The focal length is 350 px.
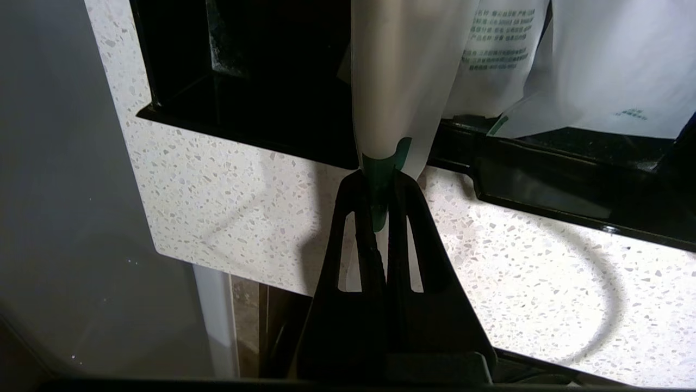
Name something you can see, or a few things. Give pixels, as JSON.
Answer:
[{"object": "long slim clear sleeve", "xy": [402, 81]}]

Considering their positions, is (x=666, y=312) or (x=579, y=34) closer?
(x=579, y=34)

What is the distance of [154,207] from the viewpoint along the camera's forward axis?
25.2 cm

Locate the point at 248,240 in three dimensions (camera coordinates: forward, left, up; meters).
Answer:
(0.253, 0.072, -0.029)

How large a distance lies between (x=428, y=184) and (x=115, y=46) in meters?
0.179

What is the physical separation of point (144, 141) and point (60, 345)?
4.566 ft

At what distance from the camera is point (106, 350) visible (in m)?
1.164

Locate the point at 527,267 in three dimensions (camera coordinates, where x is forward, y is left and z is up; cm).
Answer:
(21.7, -11.0, -4.1)

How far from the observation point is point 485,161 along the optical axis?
0.137m

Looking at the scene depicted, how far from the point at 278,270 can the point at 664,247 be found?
0.785 feet

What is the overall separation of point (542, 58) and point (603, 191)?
58mm

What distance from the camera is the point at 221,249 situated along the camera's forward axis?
0.874 feet

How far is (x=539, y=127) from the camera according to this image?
124 mm

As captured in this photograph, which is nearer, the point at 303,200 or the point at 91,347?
the point at 303,200

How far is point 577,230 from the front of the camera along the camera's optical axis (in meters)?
0.194

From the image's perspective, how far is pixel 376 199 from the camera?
0.403 feet

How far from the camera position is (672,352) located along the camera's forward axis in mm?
236

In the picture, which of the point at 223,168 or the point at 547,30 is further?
the point at 223,168
